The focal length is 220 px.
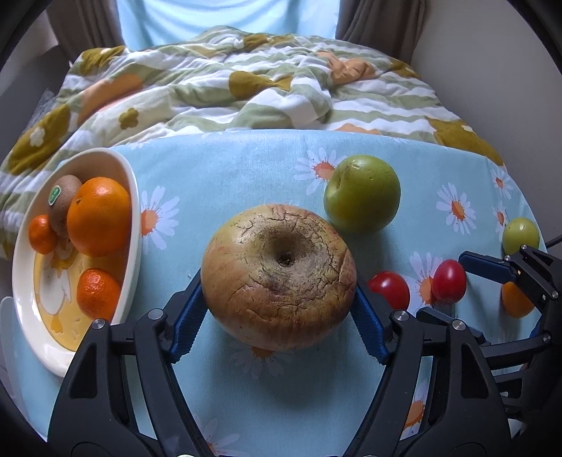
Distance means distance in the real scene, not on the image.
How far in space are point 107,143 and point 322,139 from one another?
592 millimetres

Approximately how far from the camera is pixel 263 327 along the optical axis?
69 mm

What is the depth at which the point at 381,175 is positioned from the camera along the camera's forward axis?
0.12m

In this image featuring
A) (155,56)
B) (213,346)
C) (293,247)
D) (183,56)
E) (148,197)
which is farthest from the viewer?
(183,56)

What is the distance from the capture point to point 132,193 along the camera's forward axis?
0.12 meters

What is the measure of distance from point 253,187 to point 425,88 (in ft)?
2.82

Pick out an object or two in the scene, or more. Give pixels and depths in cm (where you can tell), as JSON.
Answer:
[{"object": "large green fruit", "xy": [362, 193], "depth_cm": 11.7}, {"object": "big russet apple", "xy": [279, 278], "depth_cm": 7.5}, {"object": "rumpled flowered quilt", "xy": [246, 88], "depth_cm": 48.9}, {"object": "daisy-print tablecloth", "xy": [246, 169], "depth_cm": 17.5}, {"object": "kiwi", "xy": [63, 200]}, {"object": "oval dish", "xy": [135, 225], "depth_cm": 11.0}]

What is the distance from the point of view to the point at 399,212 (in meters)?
0.16

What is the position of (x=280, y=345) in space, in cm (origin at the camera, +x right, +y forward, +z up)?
(0.1, 7.3, -5.0)

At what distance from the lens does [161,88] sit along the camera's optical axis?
0.47 m

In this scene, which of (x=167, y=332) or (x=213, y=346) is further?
(x=213, y=346)

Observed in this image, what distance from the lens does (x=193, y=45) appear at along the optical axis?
61.4cm

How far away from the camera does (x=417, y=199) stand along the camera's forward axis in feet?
0.55

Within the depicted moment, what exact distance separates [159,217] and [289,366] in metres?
0.14

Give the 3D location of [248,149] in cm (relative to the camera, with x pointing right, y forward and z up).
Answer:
(-2.7, 18.6, 5.8)

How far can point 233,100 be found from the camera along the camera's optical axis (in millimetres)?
502

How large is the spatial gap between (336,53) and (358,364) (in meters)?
1.00

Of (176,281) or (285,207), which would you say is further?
(176,281)
